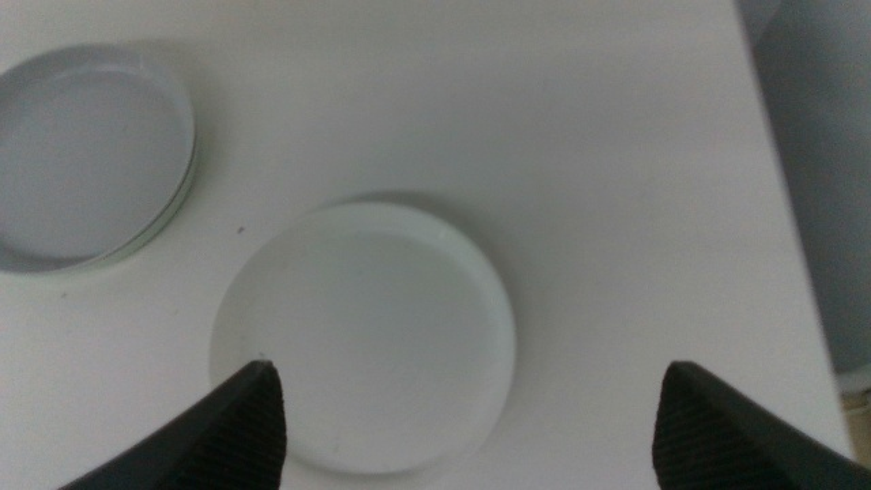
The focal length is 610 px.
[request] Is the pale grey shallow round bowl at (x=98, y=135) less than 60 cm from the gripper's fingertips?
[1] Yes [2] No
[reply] [1]
